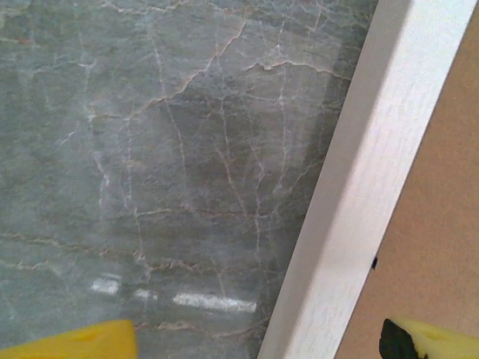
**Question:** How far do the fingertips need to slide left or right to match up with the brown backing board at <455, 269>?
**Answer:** right 85 mm

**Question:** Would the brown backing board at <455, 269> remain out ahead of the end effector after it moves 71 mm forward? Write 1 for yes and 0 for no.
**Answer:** 0

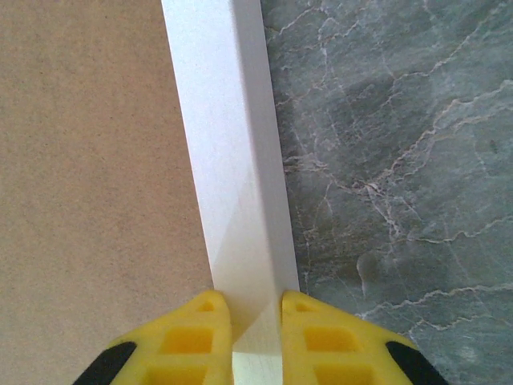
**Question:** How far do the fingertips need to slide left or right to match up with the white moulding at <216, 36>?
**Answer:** left 11 mm

